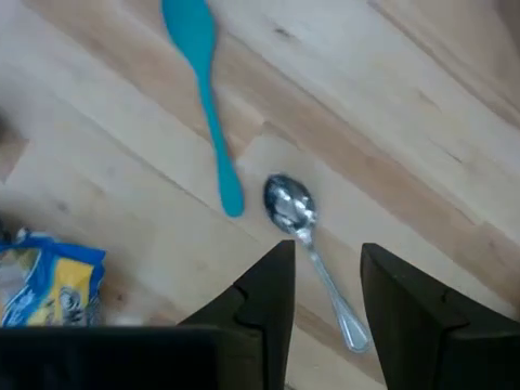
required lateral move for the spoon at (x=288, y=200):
Left.
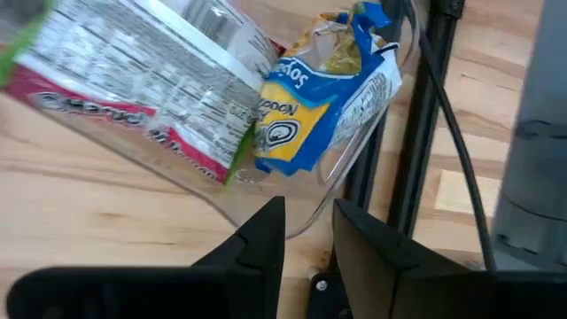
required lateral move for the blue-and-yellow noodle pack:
Right.
